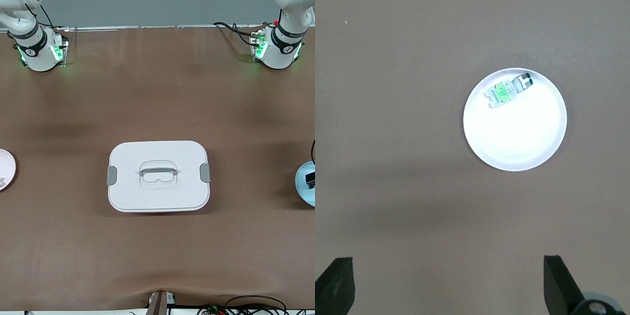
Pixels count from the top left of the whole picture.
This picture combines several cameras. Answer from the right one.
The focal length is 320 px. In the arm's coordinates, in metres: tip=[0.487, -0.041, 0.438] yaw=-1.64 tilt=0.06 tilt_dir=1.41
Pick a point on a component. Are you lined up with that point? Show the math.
Component: at (503, 93)
Going straight down, the gripper lands at: (476, 151)
Error right in the image ~ 0.049 m
Error up in the image ~ 0.104 m
Image right, in the arm's axes = (cos(yaw), sin(yaw)) = (cos(-1.64), sin(-1.64)) = (-0.069, -0.998)
Image up, in the arm's axes = (-sin(yaw), cos(yaw)) = (0.998, -0.069)
Move = error right * image right + error up * image up = 0.049 * (-0.069, -0.998) + 0.104 * (0.998, -0.069) = (0.100, -0.056) m
Goal = tip + move = (0.487, -0.041) + (0.100, -0.056) = (0.587, -0.097) m
Distance to move = sqrt(0.100**2 + (-0.056)**2) = 0.115 m
Lined up (within 0.02 m)? 0.115 >= 0.02, so no
